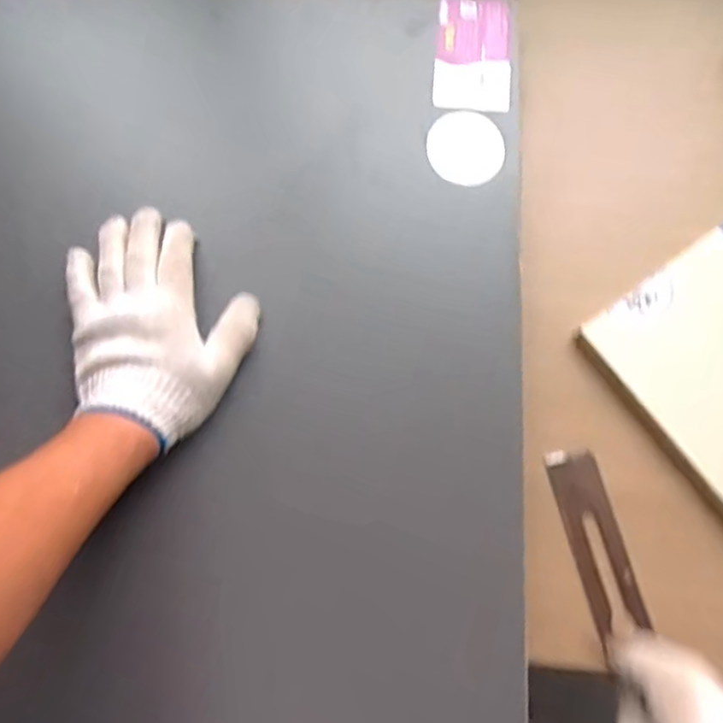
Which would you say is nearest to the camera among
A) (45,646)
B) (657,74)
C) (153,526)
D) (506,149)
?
(45,646)

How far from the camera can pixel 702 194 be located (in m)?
0.573

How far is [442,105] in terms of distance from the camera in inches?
21.30

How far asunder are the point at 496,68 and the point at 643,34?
164 mm

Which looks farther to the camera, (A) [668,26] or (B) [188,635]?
(A) [668,26]

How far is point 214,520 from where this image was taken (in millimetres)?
505

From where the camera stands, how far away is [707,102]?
1.939 ft

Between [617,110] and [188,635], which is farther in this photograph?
[617,110]

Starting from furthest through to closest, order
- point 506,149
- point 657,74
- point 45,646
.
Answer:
1. point 657,74
2. point 506,149
3. point 45,646

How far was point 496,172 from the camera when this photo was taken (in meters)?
0.532

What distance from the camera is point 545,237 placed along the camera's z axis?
56.0 centimetres

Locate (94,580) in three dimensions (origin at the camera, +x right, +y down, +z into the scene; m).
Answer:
(-0.187, 0.152, 0.458)

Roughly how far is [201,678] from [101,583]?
10.4 cm

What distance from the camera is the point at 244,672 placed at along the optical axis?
0.504 m

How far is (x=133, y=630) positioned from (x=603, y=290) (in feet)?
1.470

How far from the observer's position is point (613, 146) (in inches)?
22.97

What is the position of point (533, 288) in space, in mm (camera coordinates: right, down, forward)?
(139, -61, 546)

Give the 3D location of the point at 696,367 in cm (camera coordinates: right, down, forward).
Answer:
(25.8, 0.2, 53.3)

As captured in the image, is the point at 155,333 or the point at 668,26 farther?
the point at 668,26

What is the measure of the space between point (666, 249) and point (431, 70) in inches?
9.79

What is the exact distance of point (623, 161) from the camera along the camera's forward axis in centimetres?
58.1

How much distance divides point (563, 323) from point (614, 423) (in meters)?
0.086

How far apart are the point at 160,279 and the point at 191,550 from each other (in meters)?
0.205
